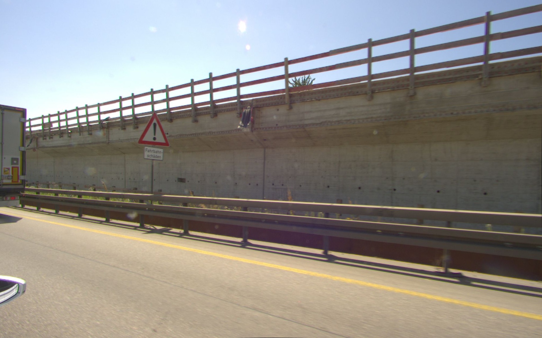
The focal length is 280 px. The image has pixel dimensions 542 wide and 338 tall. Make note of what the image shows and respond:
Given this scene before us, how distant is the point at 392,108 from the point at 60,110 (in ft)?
67.7

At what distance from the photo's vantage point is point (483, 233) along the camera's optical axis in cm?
652

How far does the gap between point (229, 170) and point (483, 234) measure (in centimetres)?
917

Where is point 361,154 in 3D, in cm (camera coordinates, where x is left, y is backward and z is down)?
(-307, -940, -64)

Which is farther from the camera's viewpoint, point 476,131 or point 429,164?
point 429,164

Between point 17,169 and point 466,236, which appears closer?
point 466,236

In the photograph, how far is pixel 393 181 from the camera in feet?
29.3

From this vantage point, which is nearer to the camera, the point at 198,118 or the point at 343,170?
the point at 343,170

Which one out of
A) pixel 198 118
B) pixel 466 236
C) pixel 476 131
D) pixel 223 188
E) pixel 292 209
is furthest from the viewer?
pixel 223 188

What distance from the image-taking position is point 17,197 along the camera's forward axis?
33.1ft

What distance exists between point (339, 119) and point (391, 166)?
2.24m

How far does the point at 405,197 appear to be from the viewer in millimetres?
8762

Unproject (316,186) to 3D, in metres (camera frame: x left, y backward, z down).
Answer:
(-1.69, -10.27, 0.43)

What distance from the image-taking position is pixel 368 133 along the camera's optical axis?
8732 millimetres

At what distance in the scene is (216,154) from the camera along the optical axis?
12.8 metres

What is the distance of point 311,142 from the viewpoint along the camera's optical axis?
10.1 meters

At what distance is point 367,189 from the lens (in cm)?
935

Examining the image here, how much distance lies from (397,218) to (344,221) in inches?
149

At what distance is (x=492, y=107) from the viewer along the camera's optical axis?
6769 mm

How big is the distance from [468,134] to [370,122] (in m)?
2.58

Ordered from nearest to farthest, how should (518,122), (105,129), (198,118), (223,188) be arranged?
(518,122)
(198,118)
(223,188)
(105,129)

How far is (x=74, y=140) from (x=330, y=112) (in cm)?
1735

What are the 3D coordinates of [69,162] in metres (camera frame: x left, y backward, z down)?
(15.11, -20.76, -0.80)
